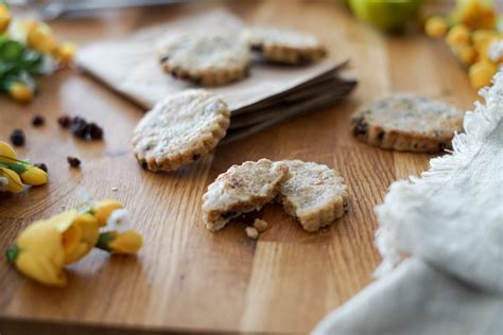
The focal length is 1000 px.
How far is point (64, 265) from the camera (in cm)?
47.8
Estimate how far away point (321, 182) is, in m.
0.516
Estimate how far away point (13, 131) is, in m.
0.593
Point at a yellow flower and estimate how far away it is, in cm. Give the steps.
Pixel: (40, 254)
Edges: (29, 226), (53, 285)
Apparent span = √((53 - 29)² + (285 - 226)²) = 64 px
True span ≈ 3.0 cm
Distance = focal length · true span / apparent span = 1000 · 3.0 / 64 = 46.9 cm
